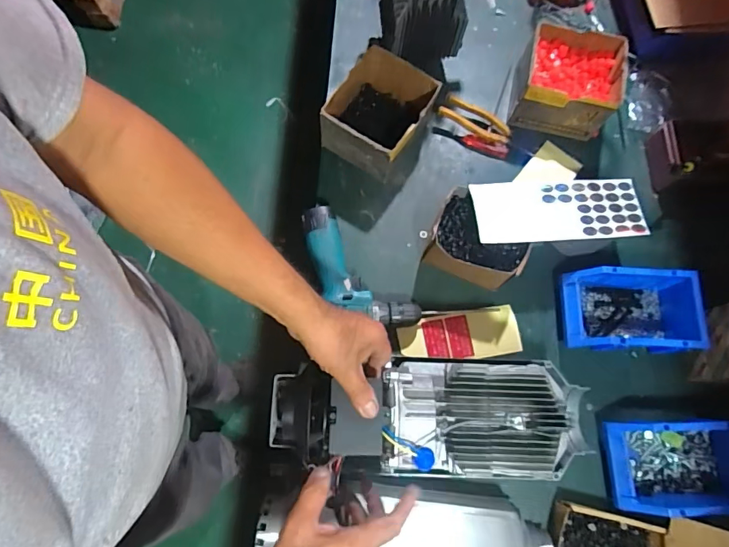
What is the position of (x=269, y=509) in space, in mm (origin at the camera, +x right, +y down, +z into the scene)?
(-127, 314, 603)

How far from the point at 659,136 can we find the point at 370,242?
54.3 centimetres

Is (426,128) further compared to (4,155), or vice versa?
(426,128)

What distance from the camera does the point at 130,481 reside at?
315mm

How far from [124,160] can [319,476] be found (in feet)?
1.124

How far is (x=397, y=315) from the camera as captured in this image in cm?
67.8

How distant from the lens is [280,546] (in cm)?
41.2

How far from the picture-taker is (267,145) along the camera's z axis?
166.2cm

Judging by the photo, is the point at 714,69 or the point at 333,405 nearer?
the point at 333,405

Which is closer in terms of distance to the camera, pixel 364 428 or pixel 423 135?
pixel 364 428

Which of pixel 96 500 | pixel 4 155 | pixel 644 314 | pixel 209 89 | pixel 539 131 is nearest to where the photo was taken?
pixel 4 155

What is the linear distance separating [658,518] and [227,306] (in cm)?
117.6

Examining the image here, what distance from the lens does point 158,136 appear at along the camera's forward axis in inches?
13.65

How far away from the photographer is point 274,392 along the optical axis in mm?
577

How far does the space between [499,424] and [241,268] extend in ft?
1.075

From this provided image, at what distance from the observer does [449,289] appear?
2.514 feet

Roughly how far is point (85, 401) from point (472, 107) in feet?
2.434

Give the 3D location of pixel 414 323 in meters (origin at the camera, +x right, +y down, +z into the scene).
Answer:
(0.075, 0.075, 0.690)

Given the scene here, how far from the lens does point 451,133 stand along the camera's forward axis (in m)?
0.800

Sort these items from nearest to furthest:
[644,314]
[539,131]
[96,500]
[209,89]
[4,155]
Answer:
[4,155], [96,500], [644,314], [539,131], [209,89]

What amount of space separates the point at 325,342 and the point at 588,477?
47.3cm

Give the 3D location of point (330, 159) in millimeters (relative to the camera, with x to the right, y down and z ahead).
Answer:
(-59, -198, 790)

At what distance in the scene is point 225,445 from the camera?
1164 millimetres
